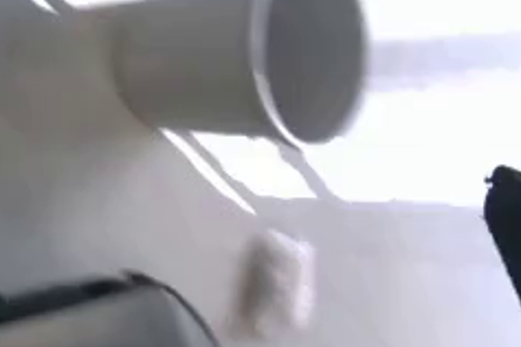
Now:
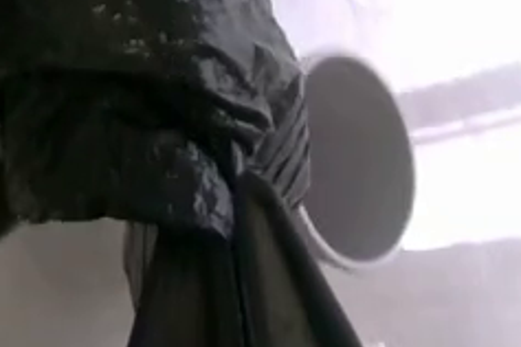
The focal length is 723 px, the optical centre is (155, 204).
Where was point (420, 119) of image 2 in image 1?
[381, 58]
